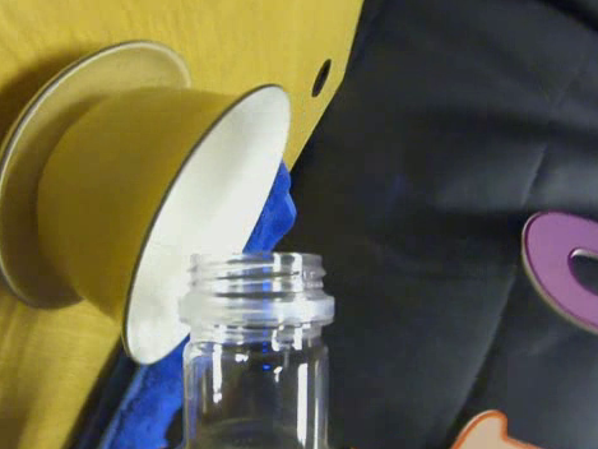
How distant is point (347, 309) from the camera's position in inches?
20.60

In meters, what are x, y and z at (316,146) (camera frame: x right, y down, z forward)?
(0.028, -0.134, 0.599)

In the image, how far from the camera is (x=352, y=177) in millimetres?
576

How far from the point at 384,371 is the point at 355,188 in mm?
289

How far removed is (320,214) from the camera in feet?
1.89

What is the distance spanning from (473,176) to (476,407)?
35.4 cm

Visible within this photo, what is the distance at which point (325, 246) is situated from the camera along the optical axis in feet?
1.83

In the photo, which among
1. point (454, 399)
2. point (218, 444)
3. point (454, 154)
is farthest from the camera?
point (454, 154)

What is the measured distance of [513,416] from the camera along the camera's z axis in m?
0.44

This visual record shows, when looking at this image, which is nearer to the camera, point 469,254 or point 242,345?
point 242,345

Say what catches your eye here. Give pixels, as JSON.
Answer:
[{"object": "open teacup", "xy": [161, 208]}]

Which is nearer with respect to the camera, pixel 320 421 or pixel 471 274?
pixel 320 421

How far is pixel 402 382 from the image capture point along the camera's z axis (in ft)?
1.56

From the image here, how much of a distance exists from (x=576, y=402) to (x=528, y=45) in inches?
24.04

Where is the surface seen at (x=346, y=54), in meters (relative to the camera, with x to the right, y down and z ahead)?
(0.075, -0.295, 0.567)

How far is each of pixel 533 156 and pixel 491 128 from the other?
0.07m

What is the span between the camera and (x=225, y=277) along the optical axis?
99 millimetres

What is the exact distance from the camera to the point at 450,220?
534 mm
